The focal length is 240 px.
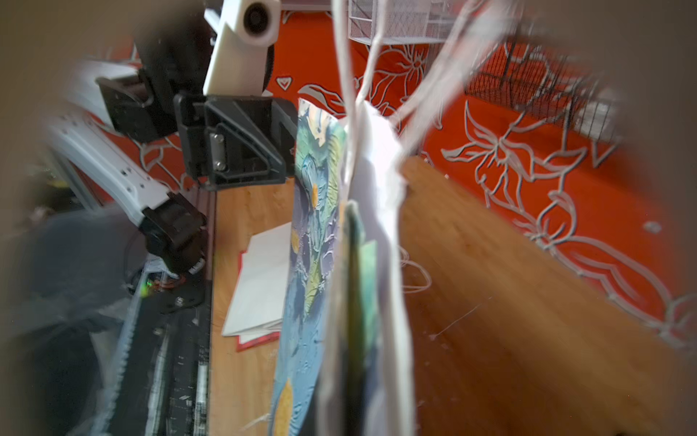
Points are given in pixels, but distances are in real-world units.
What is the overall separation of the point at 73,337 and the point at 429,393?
564mm

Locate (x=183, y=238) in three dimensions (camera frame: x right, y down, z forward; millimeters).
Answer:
(-285, 44, 441)

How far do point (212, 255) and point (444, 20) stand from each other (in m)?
0.78

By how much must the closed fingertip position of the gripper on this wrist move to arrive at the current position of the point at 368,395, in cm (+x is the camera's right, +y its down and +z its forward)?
(0.6, -0.7, -3.3)

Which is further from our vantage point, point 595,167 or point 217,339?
point 595,167

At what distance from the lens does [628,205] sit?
0.47 meters

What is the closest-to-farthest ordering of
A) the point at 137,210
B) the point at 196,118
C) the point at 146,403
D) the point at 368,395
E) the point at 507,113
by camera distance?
the point at 368,395 → the point at 196,118 → the point at 146,403 → the point at 137,210 → the point at 507,113

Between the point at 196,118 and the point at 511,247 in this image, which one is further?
the point at 511,247

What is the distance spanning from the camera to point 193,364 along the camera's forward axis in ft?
1.22

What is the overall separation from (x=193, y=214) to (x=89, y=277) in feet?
0.82

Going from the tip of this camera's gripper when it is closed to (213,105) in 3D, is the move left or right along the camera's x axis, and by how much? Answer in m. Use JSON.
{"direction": "left", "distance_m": 0.105}

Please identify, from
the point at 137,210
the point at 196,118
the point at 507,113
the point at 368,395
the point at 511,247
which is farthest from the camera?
the point at 507,113

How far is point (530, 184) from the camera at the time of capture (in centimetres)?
61.0

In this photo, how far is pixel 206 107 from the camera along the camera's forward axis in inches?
7.87

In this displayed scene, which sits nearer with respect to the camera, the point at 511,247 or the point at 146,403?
the point at 146,403

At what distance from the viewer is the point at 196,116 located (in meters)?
0.22

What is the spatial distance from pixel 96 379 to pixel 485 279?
67.6 cm

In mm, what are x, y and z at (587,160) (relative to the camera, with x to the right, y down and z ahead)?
(511, -101, 505)

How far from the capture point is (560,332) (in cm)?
42.1

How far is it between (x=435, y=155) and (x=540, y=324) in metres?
0.60

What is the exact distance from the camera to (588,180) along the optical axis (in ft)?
1.67

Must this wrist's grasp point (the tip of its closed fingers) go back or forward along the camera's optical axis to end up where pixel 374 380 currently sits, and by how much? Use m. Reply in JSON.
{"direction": "back", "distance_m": 0.034}

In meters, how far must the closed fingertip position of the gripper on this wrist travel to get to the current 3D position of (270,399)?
0.32

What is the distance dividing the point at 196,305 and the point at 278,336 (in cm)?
16.8

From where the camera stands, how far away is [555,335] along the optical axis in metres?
0.42

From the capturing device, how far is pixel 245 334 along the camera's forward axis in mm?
403

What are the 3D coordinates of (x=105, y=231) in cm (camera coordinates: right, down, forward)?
(-56.3, 4.2, 58.1)
